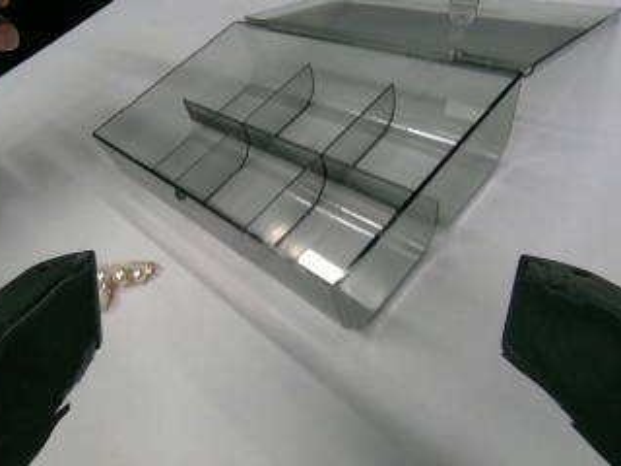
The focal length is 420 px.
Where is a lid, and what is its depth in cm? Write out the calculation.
Position in the image: (499, 33)
Opposite edges: (266, 26), (574, 40)
Size in the image = √((574 - 266)² + (40 - 26)²) = 308 px
True size ≈ 17.3 cm
Depth = focal length · true size / size in the image = 420 · 17.3 / 308 = 23.6 cm
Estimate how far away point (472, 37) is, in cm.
26.3
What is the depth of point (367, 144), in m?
0.229
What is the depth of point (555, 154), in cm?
19.3
